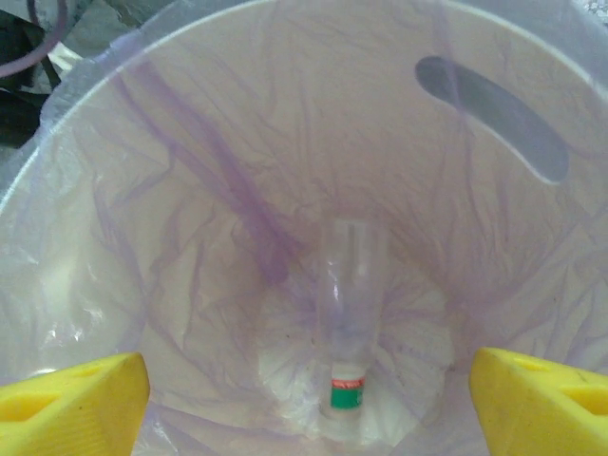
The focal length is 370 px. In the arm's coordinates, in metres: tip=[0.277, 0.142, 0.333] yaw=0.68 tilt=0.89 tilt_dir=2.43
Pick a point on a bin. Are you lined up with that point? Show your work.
Bin: pixel (195, 152)
Where the gripper would land if lowered straight down: (376, 389)
Error right in the picture ≈ -0.089 m
Error up in the picture ≈ 0.136 m
Picture right, in the arm's axes = (cos(yaw), sin(yaw)) = (cos(0.68), sin(0.68)) = (0.778, 0.629)
Picture up, in the arm's axes = (-sin(yaw), cos(yaw)) = (-0.629, 0.778)
Move = error right · picture right + error up · picture up = -0.089 · (0.778, 0.629) + 0.136 · (-0.629, 0.778) = (-0.155, 0.050) m
Goal = tip + move = (0.277, 0.142) + (-0.155, 0.050) = (0.122, 0.192) m
Distance to move = √((-0.155)² + 0.050²) = 0.163 m
Lined up (within 0.02 m)? 0.163 ≥ 0.02, so no
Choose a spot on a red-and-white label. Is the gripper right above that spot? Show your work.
Red-and-white label: pixel (357, 384)
Where the gripper would land if lowered straight down: (376, 389)
Error right in the picture ≈ -0.017 m
Error up in the picture ≈ 0.005 m
Picture right, in the arm's axes = (cos(yaw), sin(yaw)) = (cos(0.68), sin(0.68)) = (0.778, 0.629)
Picture up, in the arm's axes = (-sin(yaw), cos(yaw)) = (-0.629, 0.778)
Move = error right · picture right + error up · picture up = -0.017 · (0.778, 0.629) + 0.005 · (-0.629, 0.778) = (-0.016, -0.007) m
Goal = tip + move = (0.277, 0.142) + (-0.016, -0.007) = (0.261, 0.135) m
Distance to move = √((-0.016)² + (-0.007)²) = 0.017 m
Lined up (within 0.02 m)? 0.017 < 0.02, so yes
